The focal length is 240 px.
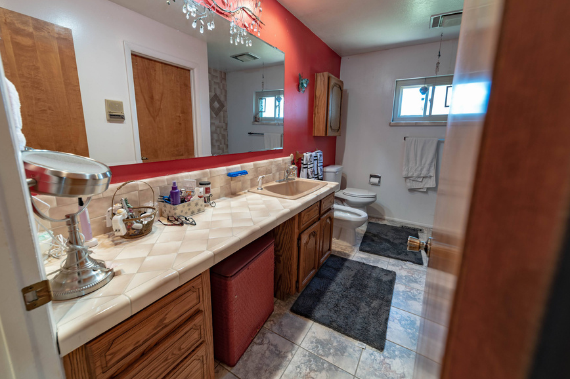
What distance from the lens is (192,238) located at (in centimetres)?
104

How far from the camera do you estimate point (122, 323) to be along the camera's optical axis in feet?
2.27

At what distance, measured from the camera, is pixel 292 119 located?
93.3 inches

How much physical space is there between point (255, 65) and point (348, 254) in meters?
1.95

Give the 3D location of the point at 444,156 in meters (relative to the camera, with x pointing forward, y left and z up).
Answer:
(0.63, -0.43, 0.09)

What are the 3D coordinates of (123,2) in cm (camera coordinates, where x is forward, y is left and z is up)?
(103, 72, 84)

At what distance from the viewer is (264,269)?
139 centimetres

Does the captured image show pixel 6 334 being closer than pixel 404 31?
Yes

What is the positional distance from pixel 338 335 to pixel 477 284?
1509mm

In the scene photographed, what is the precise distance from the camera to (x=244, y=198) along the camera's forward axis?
65.1 inches

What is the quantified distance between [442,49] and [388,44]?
0.59 meters

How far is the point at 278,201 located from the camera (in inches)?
62.8

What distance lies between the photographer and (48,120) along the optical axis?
0.88 metres

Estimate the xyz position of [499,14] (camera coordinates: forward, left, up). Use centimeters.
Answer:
(20, -19, 16)

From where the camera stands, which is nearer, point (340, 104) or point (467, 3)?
point (467, 3)

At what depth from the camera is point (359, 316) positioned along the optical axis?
5.35 ft

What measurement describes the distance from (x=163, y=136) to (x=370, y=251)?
7.19 ft

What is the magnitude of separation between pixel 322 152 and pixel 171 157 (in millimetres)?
2062

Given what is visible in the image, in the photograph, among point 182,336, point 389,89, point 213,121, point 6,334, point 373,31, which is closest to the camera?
point 6,334

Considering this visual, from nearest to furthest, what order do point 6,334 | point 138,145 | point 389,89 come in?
1. point 6,334
2. point 138,145
3. point 389,89

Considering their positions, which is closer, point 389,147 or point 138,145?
point 138,145

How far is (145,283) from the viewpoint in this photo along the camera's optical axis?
0.74m

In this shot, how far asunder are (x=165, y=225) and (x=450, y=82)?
323 cm
